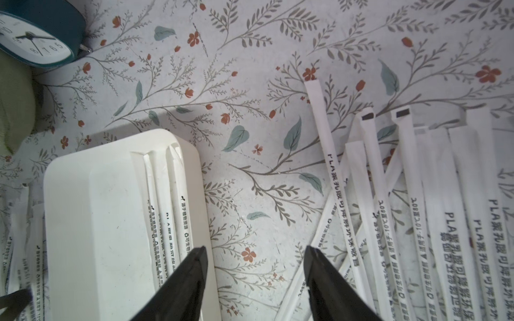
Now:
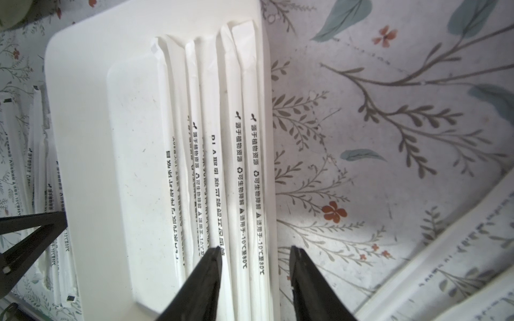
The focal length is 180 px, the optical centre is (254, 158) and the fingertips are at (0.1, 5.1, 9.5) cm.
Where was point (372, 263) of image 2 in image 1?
[275, 286]
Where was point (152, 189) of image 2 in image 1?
[124, 257]
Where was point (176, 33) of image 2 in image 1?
[140, 150]
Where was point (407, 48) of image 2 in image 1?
[268, 155]
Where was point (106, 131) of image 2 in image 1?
[88, 216]
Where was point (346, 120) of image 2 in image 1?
[246, 195]
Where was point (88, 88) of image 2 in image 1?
[76, 188]
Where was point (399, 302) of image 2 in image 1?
[291, 311]
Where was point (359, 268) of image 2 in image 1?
[269, 292]
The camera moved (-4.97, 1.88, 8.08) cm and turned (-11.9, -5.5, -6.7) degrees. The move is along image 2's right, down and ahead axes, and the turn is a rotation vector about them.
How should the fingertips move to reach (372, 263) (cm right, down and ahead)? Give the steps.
Same point in image 1: (275, 286)
Lens distortion: small
Without the rotation = (275, 286) rotated by (11.9, 5.5, 6.7) degrees = (278, 240)
Parallax in x = 278 - 372 = -94 px
Pixels from centre = 278 - 254 = 24 px
Depth = (focal length * move right - pixels from centre * move ahead) / parallax = (180 * (-4.97) - 24 * 8.08) / (-94) = (-894.6 - 193.92) / (-94) = -1088.52 / (-94) = 11.6 cm
Right of the camera ≈ 7.7 cm
Down from the camera ≈ 6.3 cm
Offset = (right, down, depth) - fingertips = (7.7, 6.3, 11.6) - (0.1, 5.1, 9.5) = (7.6, 1.2, 2.1) cm
If I closed now, would that point be between the fingertips? no
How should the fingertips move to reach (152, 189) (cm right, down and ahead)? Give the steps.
Same point in image 1: (124, 257)
Lens distortion: small
Without the rotation = (124, 257) rotated by (11.9, 5.5, 6.7) degrees = (150, 196)
Parallax in y = 196 - 189 = 7 px, too small to triangulate
Depth by eye ≈ 17.2 cm
Right of the camera ≈ -9.7 cm
Down from the camera ≈ 2.8 cm
Offset = (right, down, depth) - fingertips = (-9.7, 2.8, 17.2) - (0.1, 5.1, 9.5) = (-9.8, -2.3, 7.7) cm
If I closed now, would that point be between the fingertips? no
